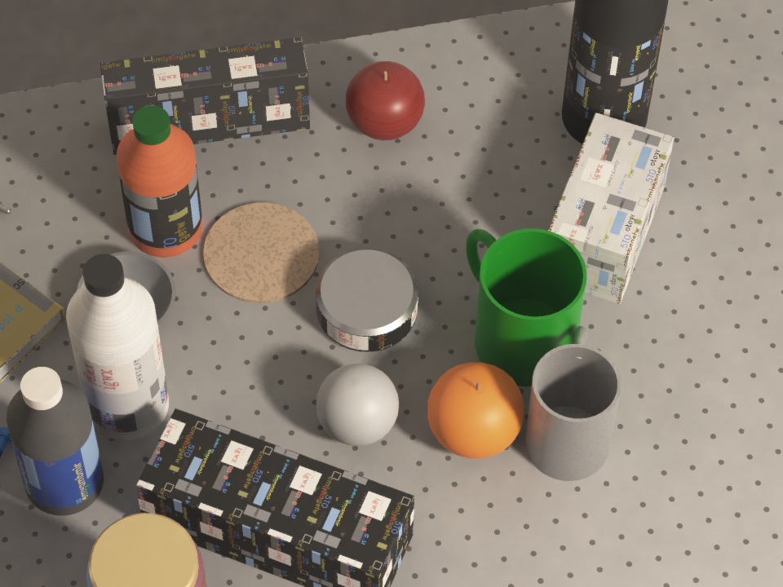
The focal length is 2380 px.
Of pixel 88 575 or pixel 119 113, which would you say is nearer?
pixel 88 575

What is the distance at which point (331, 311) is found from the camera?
1962 millimetres

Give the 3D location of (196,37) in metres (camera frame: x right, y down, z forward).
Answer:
(-0.220, -0.290, 2.696)

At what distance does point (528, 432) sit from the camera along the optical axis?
75.24 inches

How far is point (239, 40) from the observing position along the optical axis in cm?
271.7

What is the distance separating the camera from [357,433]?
1894 millimetres

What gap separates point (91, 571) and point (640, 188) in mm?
567

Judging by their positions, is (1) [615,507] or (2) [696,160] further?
(2) [696,160]

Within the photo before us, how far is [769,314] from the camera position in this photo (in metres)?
2.00

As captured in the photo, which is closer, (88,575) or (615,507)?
(88,575)

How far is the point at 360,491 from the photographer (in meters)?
1.84

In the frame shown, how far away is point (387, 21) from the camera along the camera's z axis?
2.75 metres

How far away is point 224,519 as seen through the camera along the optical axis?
182.4 centimetres

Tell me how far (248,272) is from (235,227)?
0.05 metres

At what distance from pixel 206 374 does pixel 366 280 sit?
15.3 centimetres

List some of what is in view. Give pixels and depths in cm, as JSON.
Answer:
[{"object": "ball", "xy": [357, 404], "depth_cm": 188.6}, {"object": "box", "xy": [214, 90], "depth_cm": 202.3}]

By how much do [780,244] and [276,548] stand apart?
0.53 metres

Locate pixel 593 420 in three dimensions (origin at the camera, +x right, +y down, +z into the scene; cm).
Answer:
(15.6, 9.8, 183.7)
